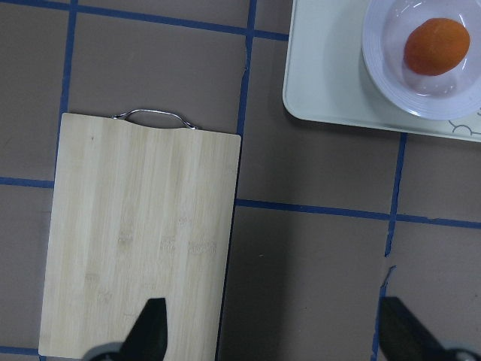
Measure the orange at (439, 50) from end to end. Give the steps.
Physical size ~ 7.0 cm
Opposite edges: (417, 28), (455, 66)
Size in the image = sqrt((455 - 417)**2 + (66 - 28)**2) = 54 px
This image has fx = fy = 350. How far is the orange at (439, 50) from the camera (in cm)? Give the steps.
Depth = focal length * physical size / size in the image = 350 * 7.0 / 54 = 45.4 cm
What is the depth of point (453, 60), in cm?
44.5
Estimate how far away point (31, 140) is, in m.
0.475
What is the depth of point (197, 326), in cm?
49.7
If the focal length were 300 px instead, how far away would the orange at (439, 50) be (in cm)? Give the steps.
Depth = focal length * physical size / size in the image = 300 * 7.0 / 54 = 38.9 cm
